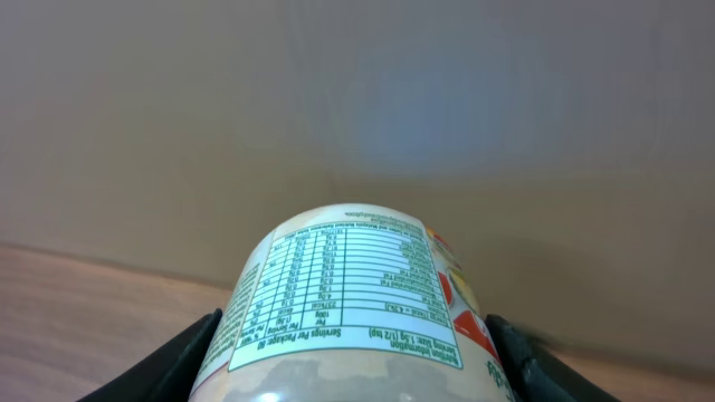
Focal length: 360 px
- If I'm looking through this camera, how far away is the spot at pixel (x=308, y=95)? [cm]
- 15.1 cm from the camera.
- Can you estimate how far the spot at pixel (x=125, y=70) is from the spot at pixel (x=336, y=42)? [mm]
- Somewhere around 120 mm.
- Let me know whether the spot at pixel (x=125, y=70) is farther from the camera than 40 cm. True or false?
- false
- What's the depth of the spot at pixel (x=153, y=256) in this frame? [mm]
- 322 mm, roughly.
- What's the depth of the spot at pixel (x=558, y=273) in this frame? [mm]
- 165 mm.
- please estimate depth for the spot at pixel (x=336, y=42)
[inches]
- Roughly 5.2 in.
